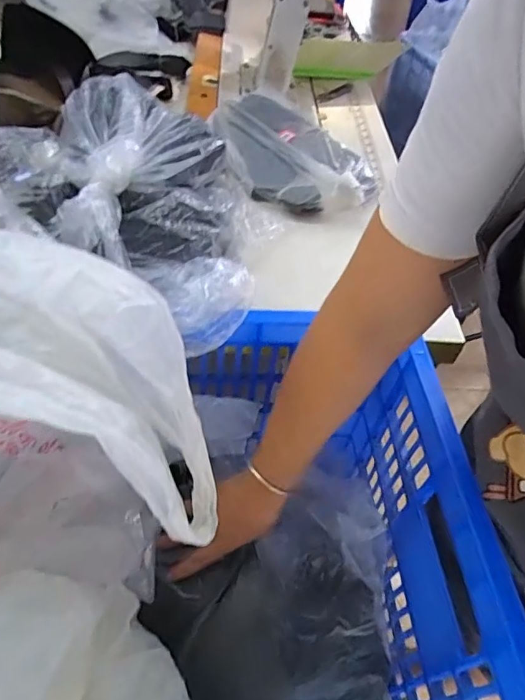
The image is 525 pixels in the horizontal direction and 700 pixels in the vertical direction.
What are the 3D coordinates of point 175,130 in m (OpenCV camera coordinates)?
(-0.094, -0.235, 0.524)

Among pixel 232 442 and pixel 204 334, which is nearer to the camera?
pixel 204 334

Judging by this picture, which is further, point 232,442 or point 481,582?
point 232,442

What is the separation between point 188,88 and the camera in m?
0.812

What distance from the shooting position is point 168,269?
0.458 meters

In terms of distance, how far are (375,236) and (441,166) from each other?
0.089 meters

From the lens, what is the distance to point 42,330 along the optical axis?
309 mm

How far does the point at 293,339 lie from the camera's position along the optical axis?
1.662 feet

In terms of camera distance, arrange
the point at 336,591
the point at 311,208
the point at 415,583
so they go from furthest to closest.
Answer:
the point at 311,208, the point at 336,591, the point at 415,583

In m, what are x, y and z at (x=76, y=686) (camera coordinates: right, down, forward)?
(-0.125, 0.226, 0.330)

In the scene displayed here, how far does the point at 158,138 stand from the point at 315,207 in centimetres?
22.7

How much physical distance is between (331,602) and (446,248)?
1.314 ft

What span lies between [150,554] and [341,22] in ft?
3.800

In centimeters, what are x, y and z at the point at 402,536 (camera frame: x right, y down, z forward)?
(14.2, 19.0, 50.1)

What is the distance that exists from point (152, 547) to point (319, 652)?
197 millimetres

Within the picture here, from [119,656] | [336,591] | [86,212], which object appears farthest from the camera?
[336,591]

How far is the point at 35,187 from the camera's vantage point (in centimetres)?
44.0

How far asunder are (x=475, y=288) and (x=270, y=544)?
1.378 feet

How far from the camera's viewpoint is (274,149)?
70.1 centimetres

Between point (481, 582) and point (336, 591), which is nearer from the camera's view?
point (481, 582)

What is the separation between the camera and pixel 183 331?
0.389m

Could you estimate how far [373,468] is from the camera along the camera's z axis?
578 mm

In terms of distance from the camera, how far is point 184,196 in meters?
0.477
